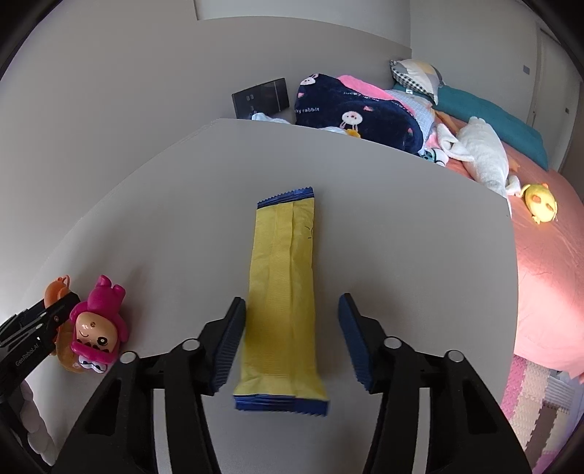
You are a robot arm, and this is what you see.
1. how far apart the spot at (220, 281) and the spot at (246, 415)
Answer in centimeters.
About 8.8 centimeters, straight-line.
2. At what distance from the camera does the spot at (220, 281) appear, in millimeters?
About 146 millimeters from the camera.
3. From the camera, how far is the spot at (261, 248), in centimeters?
Roughly 14.6 centimeters from the viewpoint.
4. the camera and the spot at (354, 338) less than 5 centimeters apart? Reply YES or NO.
NO
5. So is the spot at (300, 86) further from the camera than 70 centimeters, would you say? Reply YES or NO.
NO
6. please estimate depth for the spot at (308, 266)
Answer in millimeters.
137 millimeters or so.
